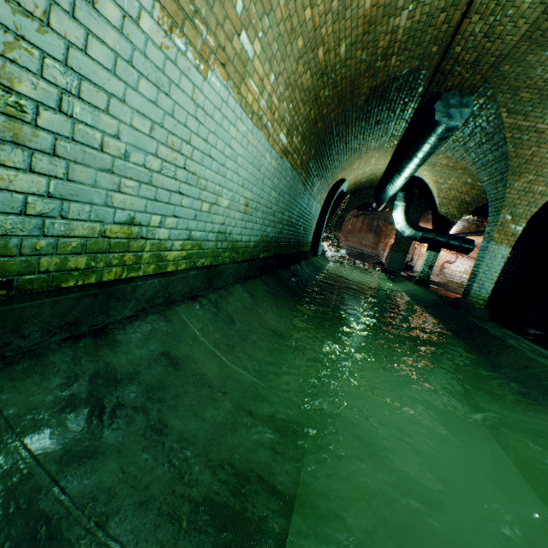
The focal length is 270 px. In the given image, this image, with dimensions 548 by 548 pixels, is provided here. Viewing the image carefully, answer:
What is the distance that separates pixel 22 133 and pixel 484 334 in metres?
6.70

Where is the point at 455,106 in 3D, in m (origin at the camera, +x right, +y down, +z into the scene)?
(3.28, -3.03, 4.96)

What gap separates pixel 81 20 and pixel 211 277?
6.76 ft

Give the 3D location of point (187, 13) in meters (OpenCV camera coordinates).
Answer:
(-0.52, -1.56, 1.64)

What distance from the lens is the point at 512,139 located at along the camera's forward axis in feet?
18.9

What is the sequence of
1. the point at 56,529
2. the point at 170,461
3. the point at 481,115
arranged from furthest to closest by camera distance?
1. the point at 481,115
2. the point at 170,461
3. the point at 56,529

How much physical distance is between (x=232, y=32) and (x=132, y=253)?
5.97 ft

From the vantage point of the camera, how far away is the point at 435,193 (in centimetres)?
1084

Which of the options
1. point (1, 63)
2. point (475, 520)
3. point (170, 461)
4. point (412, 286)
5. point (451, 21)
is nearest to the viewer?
point (1, 63)

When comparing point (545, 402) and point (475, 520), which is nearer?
point (475, 520)

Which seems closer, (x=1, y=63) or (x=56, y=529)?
(x=56, y=529)

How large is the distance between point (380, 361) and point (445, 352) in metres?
1.52

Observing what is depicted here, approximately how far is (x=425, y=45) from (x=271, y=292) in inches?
188

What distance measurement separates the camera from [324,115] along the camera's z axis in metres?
5.09

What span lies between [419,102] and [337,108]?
2359 millimetres

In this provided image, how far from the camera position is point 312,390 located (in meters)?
2.25

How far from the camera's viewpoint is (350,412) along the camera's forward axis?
231cm

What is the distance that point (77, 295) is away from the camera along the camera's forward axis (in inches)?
56.4

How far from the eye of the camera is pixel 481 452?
2.27 meters

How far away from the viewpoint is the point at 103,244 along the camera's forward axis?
1.61 metres

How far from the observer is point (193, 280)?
254 centimetres

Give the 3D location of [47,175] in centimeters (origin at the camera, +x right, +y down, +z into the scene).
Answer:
(-101, -44, 122)

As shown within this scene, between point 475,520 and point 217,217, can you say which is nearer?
point 475,520
